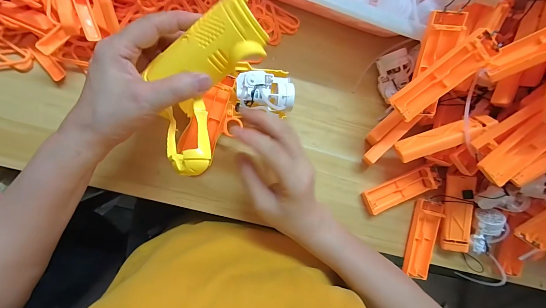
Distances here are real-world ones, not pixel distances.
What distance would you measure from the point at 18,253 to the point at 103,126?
13.4cm

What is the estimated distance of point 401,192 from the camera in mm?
388

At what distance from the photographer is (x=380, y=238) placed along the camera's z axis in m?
0.389

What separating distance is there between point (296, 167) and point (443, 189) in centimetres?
25.0

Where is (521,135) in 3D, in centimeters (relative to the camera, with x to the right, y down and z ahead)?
(25.6, -1.9, 28.4)

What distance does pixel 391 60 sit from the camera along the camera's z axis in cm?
36.7

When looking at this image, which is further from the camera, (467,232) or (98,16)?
(467,232)

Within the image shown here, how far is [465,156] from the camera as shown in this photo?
339 mm

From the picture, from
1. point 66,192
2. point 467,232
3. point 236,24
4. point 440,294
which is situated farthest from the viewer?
point 440,294

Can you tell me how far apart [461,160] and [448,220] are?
0.091 m

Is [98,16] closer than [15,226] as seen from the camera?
No

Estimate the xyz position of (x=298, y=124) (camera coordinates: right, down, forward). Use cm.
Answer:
(3.3, -3.9, 36.8)

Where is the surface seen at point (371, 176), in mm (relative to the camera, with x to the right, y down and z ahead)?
(140, 32, 390)

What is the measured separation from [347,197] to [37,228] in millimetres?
337

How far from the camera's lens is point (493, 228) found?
37.2cm

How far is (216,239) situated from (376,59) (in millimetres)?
319

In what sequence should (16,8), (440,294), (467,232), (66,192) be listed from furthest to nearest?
(440,294) → (467,232) → (16,8) → (66,192)

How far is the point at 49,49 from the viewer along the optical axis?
0.934 feet

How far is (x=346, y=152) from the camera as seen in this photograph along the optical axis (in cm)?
38.2

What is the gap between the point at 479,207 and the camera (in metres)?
0.376

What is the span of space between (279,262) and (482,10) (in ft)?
1.137

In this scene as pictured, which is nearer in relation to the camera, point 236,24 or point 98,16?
point 236,24

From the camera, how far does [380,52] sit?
0.387 m
